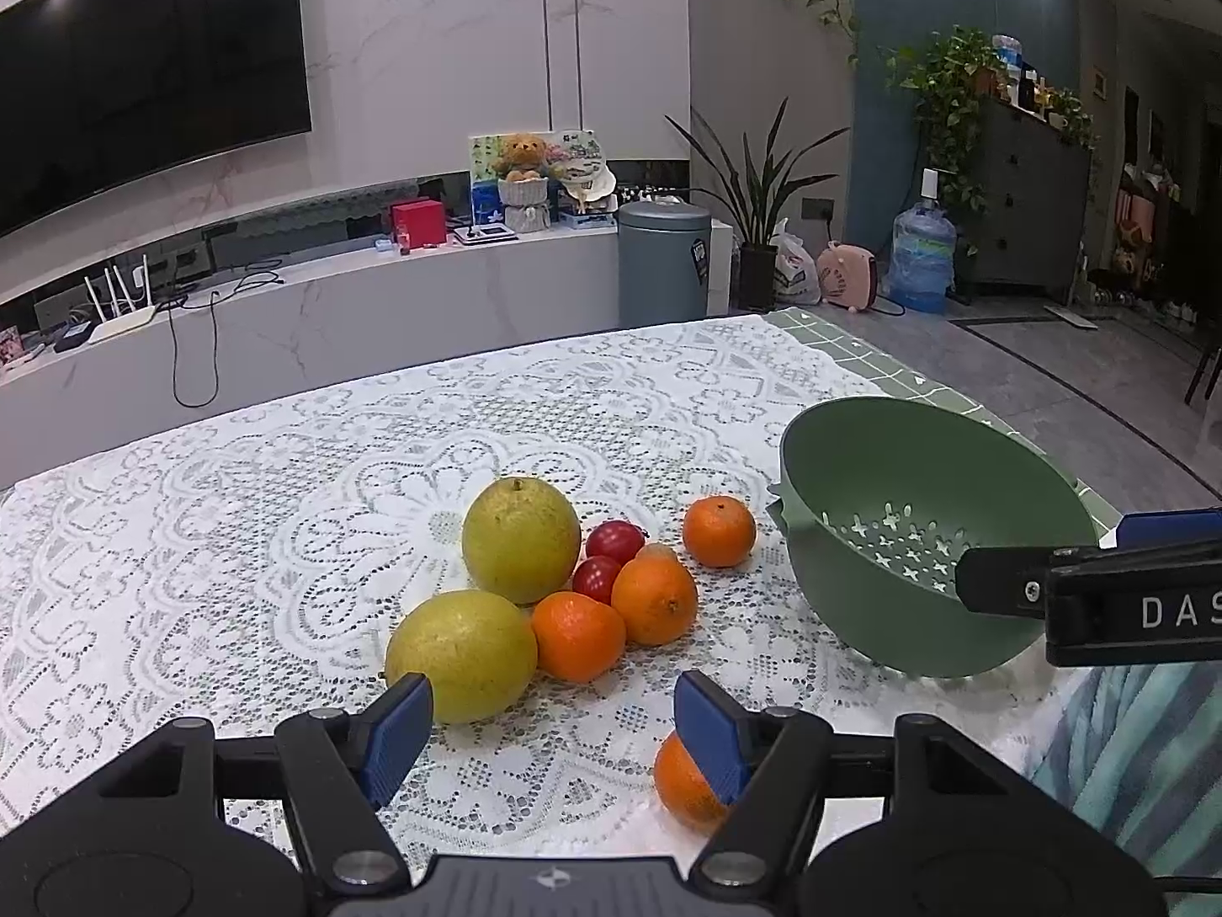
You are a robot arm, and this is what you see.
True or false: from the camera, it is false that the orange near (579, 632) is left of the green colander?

false

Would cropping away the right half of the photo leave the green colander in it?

no

